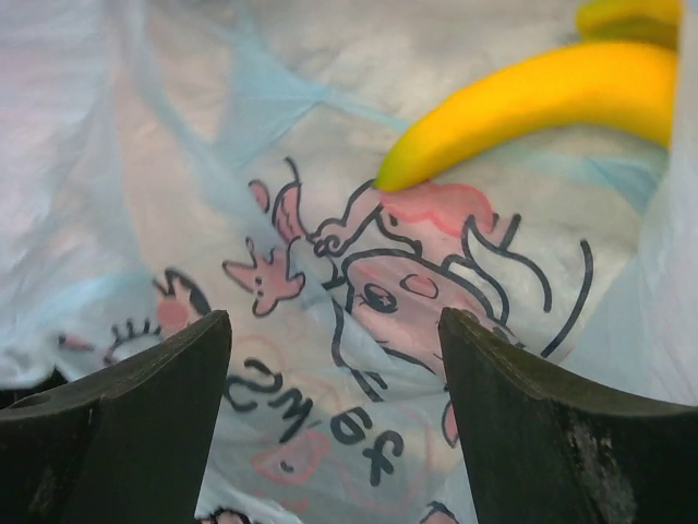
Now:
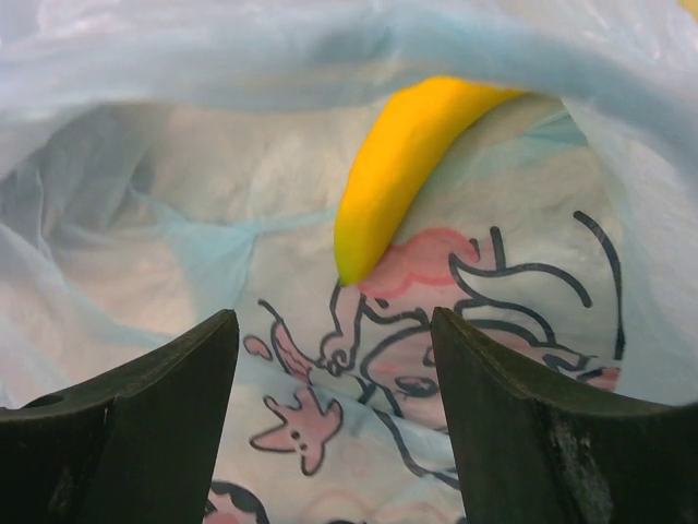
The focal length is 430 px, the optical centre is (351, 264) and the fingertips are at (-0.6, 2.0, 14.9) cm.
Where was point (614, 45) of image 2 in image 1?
out of view
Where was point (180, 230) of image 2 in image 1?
[250, 52]
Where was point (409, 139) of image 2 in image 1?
[511, 108]
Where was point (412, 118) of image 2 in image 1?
[524, 92]
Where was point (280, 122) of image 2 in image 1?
[400, 20]
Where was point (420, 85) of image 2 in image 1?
[548, 65]
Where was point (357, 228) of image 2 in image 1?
[417, 151]
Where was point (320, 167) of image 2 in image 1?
[409, 80]
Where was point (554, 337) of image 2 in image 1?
[506, 319]
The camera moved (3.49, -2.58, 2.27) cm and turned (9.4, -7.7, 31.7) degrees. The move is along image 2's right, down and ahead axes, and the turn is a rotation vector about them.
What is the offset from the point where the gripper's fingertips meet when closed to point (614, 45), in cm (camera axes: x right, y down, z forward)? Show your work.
Same point in image 1: out of view, so can't triangulate
Depth by eye: about 15.9 cm
Right of the camera: about 9.9 cm
Down from the camera: about -8.2 cm
From the fingertips = (right, down, depth) - fingertips = (9.9, -8.2, 15.9) - (-0.6, 2.0, 14.9) = (10.5, -10.2, 1.0) cm
Is that point where the fingertips would close? no
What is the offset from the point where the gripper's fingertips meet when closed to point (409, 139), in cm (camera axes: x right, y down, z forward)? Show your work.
Same point in image 1: (511, 108)
Lens distortion: small
With the camera's turn undone = (511, 108) rotated by (-9.4, 7.7, -31.7) degrees = (477, 102)
Shift in x = 477 - 409 = 68 px
Pixels from centre = 477 - 351 = 126 px
Depth = (focal length * move right - pixels from centre * move ahead) / shift = (430 * 3.49 - 126 * 2.27) / 68 = (1500.7 - 286.02) / 68 = 1214.68 / 68 = 17.9 cm
Right of the camera = (x - centre x) * depth / focal length = (409 - 351) * 17.9 / 430 = 2.4 cm
Down from the camera = (y - centre y) * depth / focal length = (139 - 264) * 17.9 / 430 = -5.2 cm
From the fingertips = (right, down, depth) - fingertips = (2.4, -5.2, 17.9) - (-0.6, 2.0, 14.9) = (3.0, -7.2, 3.0) cm
Is that point where the fingertips would close? no
